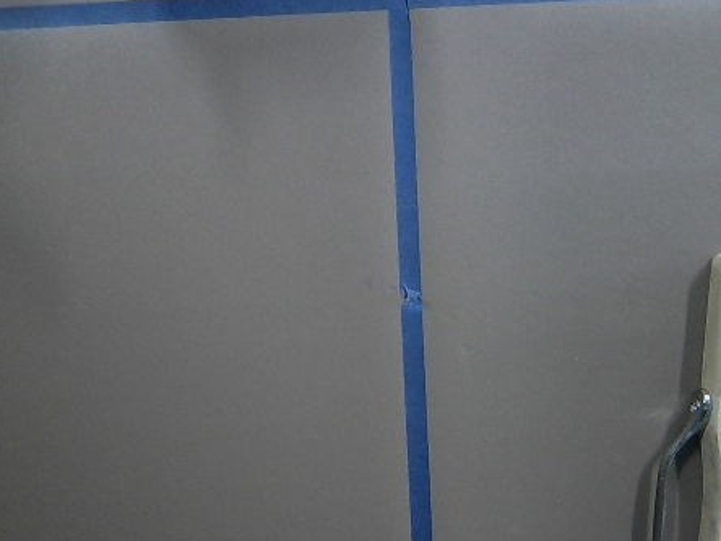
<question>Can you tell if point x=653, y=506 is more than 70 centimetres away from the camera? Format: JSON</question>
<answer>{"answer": false}</answer>
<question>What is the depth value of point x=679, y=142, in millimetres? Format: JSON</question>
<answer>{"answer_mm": 350}</answer>
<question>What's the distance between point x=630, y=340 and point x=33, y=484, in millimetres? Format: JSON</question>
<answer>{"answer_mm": 288}</answer>
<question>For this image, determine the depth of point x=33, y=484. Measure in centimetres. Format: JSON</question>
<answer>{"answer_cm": 35.0}</answer>
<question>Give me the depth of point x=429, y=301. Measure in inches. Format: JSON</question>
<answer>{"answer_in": 13.8}</answer>
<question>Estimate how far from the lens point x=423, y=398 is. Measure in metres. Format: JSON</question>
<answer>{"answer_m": 0.350}</answer>
